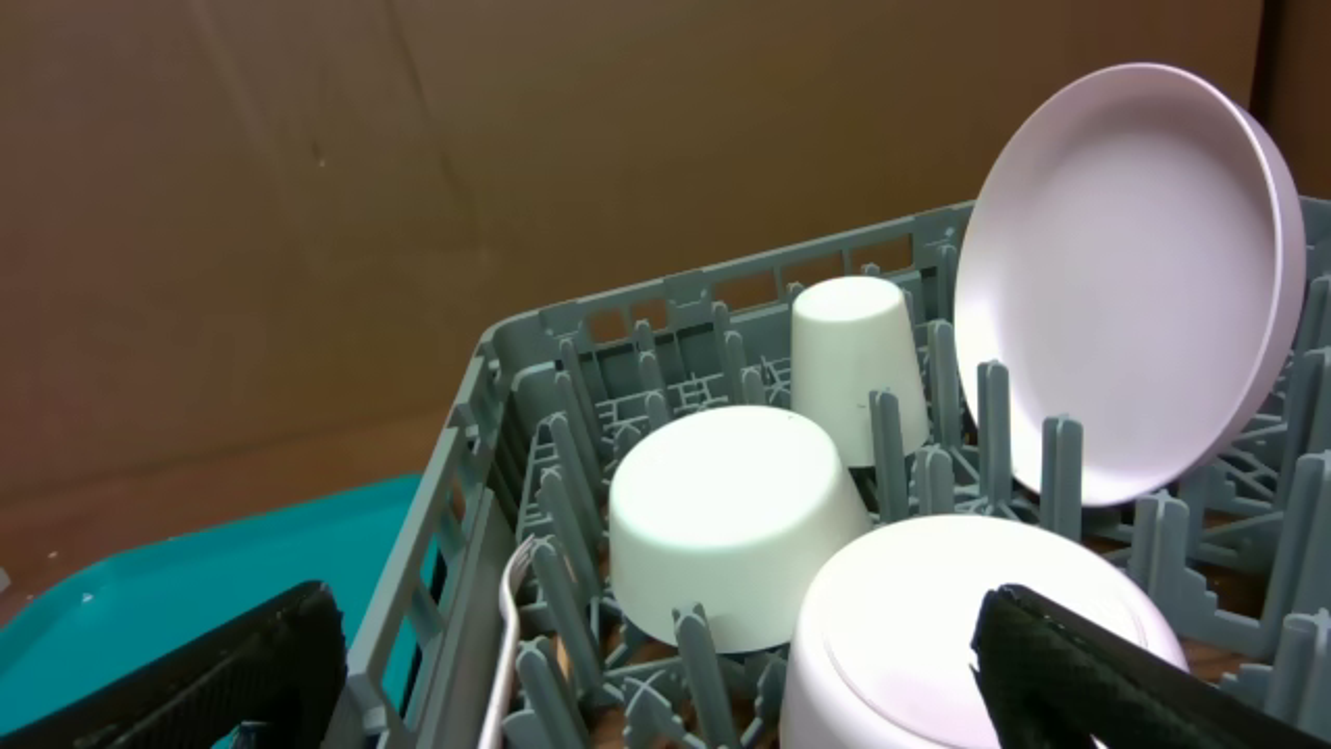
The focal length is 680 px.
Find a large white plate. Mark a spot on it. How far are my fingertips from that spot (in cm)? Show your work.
Where the fingertips would meet: pixel (658, 619), depth ≈ 9.5 cm
Large white plate: pixel (1130, 273), depth ≈ 28.5 cm
Forward = object depth - fingertip depth = 28.5 - 9.5 = 19.0 cm
Right of the fingertips ≈ 20.0 cm
Down from the fingertips ≈ -7.7 cm
Distance = √(forward² + right² + down²) = √(19.0² + 20.0² + (-7.7)²) = 28.6 cm
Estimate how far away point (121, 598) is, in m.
0.470
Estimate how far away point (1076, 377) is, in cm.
30.9
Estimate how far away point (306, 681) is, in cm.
8.6
